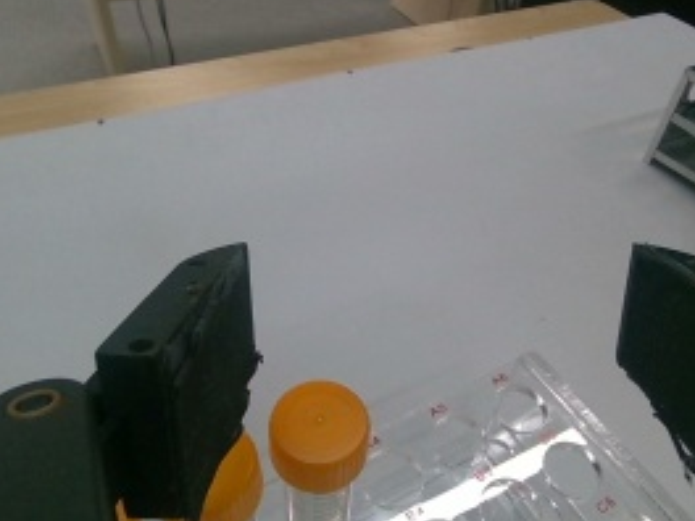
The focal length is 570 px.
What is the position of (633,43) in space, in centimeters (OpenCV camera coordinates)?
(28.7, -21.8, 56.0)

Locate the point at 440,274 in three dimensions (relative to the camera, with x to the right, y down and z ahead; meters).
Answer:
(0.053, 0.008, 0.319)

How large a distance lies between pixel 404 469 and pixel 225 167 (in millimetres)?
269

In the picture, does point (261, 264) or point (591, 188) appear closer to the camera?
point (261, 264)

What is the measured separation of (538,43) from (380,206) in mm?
309

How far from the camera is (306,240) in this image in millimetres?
335

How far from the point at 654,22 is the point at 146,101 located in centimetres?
52.8

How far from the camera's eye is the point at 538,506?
15.7 cm

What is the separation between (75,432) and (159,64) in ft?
5.53

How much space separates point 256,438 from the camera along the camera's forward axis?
24.5 centimetres

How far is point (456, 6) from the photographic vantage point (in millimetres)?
1798

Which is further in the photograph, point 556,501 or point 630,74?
point 630,74

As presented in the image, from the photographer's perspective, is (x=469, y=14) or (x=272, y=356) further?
(x=469, y=14)

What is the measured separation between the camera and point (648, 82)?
1.644 feet

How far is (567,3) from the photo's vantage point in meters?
0.68

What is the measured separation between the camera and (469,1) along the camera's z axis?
5.840 ft

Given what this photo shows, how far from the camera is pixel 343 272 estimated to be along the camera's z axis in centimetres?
31.8
